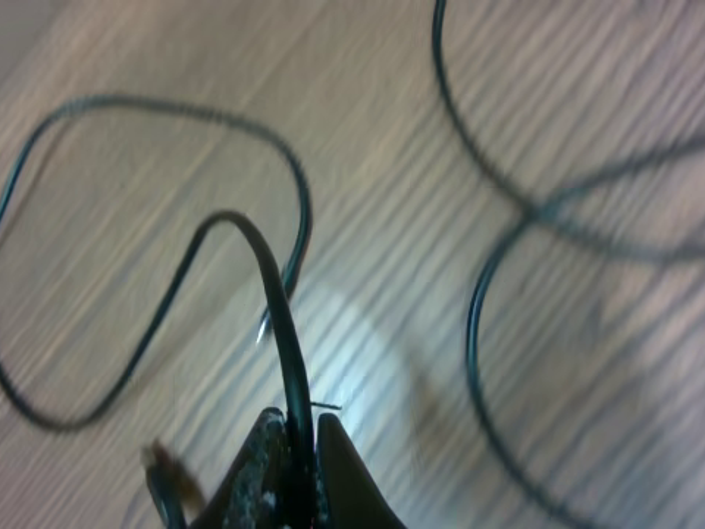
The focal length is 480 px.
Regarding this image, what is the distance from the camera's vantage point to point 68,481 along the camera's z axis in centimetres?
23.8

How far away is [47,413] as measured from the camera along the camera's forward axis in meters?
0.248

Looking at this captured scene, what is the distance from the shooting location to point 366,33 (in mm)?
260

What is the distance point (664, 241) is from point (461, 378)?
103mm

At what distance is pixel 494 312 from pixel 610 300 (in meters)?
0.047

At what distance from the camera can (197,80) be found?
27.5 cm

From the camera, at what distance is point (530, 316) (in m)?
0.216

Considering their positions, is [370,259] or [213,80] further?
[213,80]

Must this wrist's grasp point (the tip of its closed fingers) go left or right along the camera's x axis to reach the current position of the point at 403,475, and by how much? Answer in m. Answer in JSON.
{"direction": "right", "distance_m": 0.030}

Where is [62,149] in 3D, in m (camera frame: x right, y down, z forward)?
(-0.182, -0.073, 0.283)

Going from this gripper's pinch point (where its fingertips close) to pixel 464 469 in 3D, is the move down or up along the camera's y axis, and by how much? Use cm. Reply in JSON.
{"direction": "down", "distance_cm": 5.3}

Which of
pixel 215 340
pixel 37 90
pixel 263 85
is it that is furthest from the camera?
pixel 37 90

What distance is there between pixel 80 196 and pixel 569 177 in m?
0.267

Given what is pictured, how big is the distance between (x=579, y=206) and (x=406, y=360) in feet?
0.341

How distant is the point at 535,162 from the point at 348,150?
0.090m

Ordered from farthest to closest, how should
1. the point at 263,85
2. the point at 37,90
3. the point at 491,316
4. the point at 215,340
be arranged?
the point at 37,90
the point at 263,85
the point at 215,340
the point at 491,316

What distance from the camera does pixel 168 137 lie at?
0.886 ft

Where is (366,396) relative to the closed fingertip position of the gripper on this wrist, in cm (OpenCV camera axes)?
(1.4, 2.6, 12.7)

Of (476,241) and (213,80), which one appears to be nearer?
(476,241)

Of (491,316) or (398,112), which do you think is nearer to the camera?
(491,316)

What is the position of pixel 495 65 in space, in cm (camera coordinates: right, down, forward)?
(7.1, -9.9, 24.3)

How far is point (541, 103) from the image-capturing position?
0.770ft

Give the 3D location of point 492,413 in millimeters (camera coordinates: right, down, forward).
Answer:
(60, 64, 210)

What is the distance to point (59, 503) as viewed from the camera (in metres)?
0.236

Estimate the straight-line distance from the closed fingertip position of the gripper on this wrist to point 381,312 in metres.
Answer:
0.136

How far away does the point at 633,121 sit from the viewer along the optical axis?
225mm

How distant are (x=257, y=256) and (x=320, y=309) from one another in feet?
0.138
